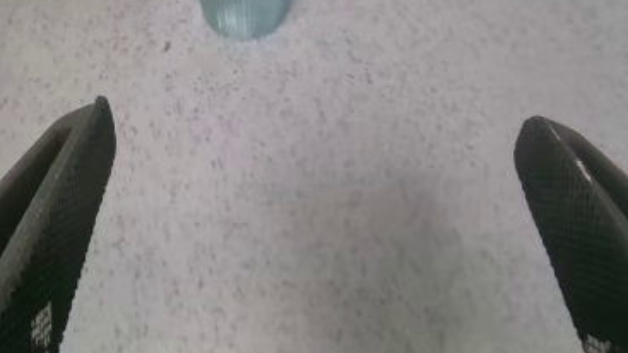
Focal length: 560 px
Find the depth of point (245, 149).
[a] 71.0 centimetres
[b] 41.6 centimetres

[b]

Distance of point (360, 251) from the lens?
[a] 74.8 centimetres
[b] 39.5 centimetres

[b]

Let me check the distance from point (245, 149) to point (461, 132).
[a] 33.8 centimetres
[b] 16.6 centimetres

[b]

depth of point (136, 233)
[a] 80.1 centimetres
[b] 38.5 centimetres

[b]

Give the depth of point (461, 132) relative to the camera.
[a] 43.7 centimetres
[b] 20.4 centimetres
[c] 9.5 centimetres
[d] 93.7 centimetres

[a]

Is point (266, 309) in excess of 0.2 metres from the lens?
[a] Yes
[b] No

[a]

